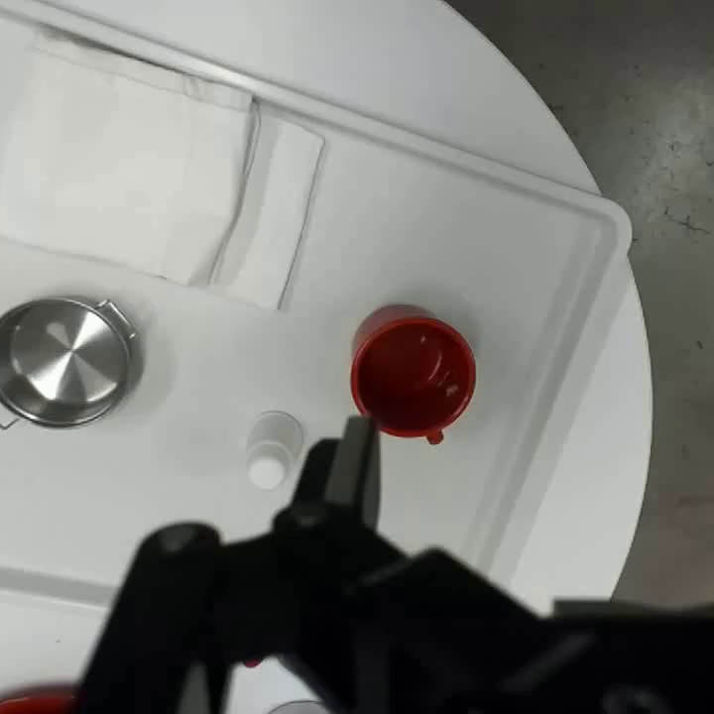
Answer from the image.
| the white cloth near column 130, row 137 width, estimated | 16.1 cm |
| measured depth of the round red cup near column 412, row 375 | 59.9 cm |
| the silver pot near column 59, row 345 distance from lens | 54.5 cm |
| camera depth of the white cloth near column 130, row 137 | 51.2 cm |
